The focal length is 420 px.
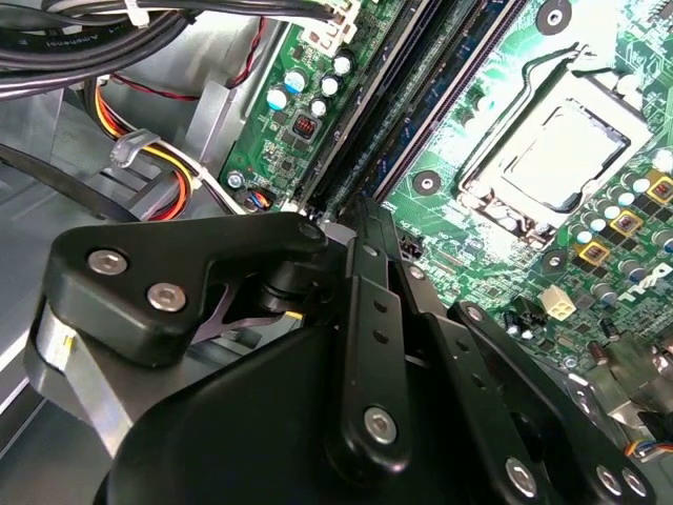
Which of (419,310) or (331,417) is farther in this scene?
(419,310)

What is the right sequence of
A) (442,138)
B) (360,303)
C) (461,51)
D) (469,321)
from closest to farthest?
(360,303) < (469,321) < (461,51) < (442,138)

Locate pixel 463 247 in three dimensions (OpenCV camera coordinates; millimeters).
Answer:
(62, -1, 201)

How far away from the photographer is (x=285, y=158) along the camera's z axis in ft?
0.601

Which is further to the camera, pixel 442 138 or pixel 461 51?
pixel 442 138

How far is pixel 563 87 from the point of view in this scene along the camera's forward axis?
15.5cm

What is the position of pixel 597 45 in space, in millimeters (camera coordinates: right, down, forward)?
(96, -75, 150)

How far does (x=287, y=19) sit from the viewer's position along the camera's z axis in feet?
0.392

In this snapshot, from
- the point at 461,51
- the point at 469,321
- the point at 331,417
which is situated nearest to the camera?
the point at 331,417

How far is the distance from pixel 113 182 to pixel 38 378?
141 millimetres

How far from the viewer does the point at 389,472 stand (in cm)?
5.9

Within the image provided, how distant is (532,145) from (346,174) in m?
0.077

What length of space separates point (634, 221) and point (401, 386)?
0.535 ft

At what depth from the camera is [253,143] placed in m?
0.181

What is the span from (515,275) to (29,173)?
0.202m

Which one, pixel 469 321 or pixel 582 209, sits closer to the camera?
pixel 469 321

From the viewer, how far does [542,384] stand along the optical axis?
97 millimetres

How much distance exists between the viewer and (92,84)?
13.5cm

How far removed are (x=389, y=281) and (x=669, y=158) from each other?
13.9cm

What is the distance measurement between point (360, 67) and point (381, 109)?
0.057ft

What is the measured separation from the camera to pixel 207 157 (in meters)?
0.192

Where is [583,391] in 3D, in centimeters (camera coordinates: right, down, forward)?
(14.4, 8.3, 24.0)

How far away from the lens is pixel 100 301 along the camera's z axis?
67 millimetres
